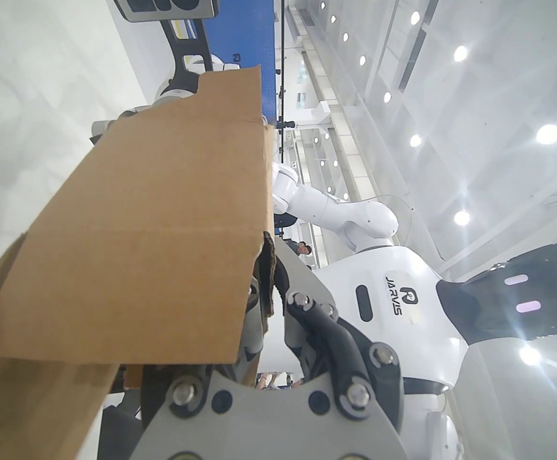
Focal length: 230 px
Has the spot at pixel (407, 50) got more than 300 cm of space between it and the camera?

Yes.

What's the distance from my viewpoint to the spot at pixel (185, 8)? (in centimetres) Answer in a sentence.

The picture puts the spot at pixel (185, 8) at a depth of 14.1 cm.

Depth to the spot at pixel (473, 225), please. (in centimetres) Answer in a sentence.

The depth of the spot at pixel (473, 225) is 380.2 cm.

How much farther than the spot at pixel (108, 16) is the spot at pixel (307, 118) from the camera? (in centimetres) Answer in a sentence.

Along the optical axis, the spot at pixel (307, 118) is offset behind the spot at pixel (108, 16) by 640.8 cm.

